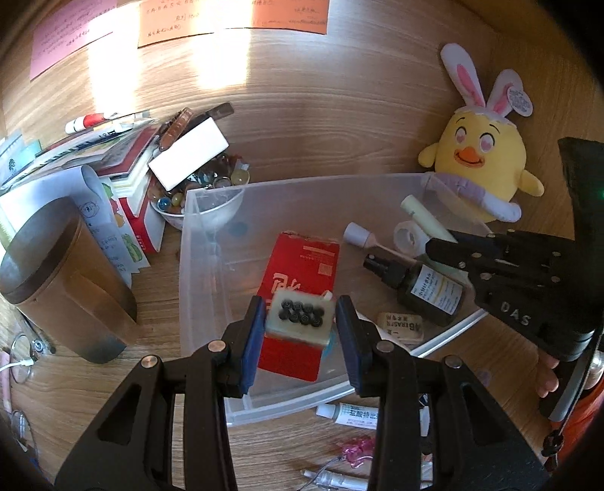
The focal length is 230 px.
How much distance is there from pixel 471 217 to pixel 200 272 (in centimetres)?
24.6

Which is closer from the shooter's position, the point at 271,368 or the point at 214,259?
the point at 271,368

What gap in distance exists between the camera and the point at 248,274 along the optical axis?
0.686 ft

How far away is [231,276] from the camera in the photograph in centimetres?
20.5

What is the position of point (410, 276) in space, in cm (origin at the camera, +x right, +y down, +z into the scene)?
(8.8, 2.6, 17.1)

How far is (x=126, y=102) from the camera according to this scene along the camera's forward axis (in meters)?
0.166

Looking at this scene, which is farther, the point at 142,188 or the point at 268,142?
the point at 268,142

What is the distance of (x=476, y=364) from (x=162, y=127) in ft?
1.303

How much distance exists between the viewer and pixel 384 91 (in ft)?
0.820

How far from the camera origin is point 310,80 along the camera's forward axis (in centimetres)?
22.3

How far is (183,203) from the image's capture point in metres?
0.193

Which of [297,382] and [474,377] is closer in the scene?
[474,377]

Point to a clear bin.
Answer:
(200, 264)

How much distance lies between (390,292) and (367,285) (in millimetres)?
24

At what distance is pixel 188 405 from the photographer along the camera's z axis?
4.8cm

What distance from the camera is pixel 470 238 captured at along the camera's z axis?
147mm

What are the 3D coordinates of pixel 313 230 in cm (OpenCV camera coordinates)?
(1.2, -1.3, 23.4)

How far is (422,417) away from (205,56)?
14.16 inches
